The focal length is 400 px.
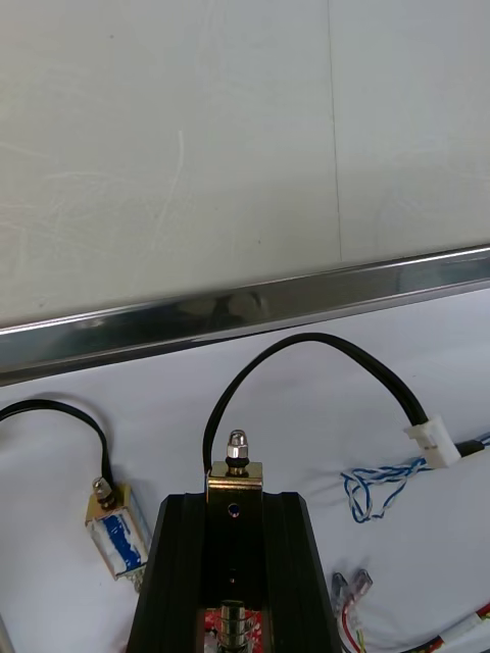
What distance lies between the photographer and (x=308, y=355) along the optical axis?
0.160 meters

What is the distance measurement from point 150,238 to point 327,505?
13.7 cm

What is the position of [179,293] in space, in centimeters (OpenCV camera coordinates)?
(-2.0, -0.8, 14.4)

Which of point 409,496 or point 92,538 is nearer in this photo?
point 92,538

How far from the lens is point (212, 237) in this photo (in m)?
0.143

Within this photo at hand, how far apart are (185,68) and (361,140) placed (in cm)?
6.8

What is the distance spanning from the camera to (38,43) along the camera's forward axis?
0.118 metres

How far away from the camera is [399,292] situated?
0.535 feet

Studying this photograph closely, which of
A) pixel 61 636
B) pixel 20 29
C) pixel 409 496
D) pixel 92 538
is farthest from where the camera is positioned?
pixel 409 496

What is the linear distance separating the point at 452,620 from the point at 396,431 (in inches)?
5.05

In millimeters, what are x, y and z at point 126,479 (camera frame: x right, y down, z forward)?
(-42, 62, 152)

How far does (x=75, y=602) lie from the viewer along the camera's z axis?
0.159 meters

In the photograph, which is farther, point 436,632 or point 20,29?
point 436,632

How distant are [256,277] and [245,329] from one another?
0.020m

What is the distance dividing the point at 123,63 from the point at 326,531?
7.90 inches

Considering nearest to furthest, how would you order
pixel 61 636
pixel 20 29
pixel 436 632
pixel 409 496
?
pixel 20 29 → pixel 61 636 → pixel 409 496 → pixel 436 632

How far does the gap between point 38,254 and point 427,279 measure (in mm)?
148

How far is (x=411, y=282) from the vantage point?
16.4 cm

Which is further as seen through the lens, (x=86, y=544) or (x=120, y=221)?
(x=86, y=544)

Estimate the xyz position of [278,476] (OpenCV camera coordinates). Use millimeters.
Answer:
(18, 67, 168)

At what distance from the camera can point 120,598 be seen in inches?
6.45

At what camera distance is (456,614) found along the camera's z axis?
0.215 metres

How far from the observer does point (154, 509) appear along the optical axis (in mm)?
158
